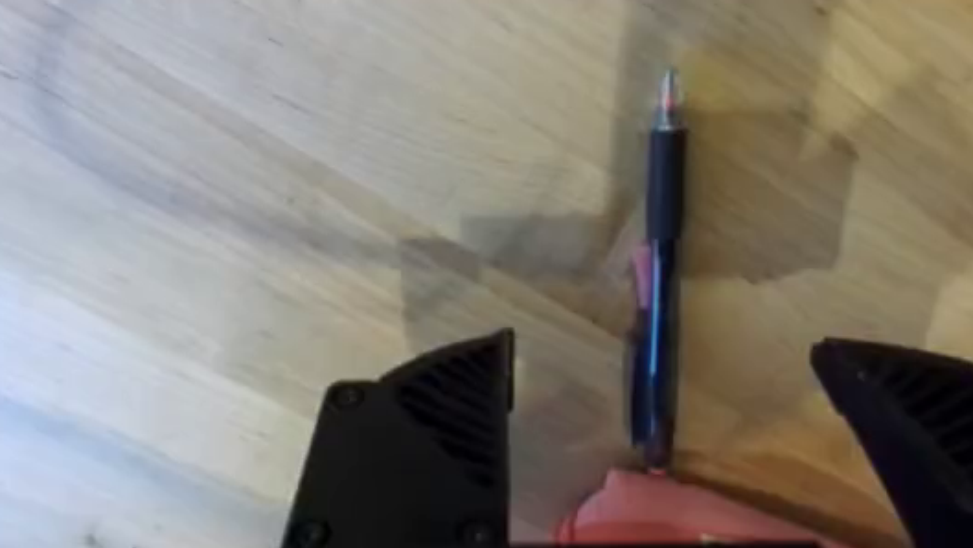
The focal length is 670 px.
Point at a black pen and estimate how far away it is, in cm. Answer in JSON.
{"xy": [655, 335], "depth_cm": 23.4}
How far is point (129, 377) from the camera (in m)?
0.245
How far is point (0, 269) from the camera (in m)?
0.227
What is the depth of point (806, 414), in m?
0.254
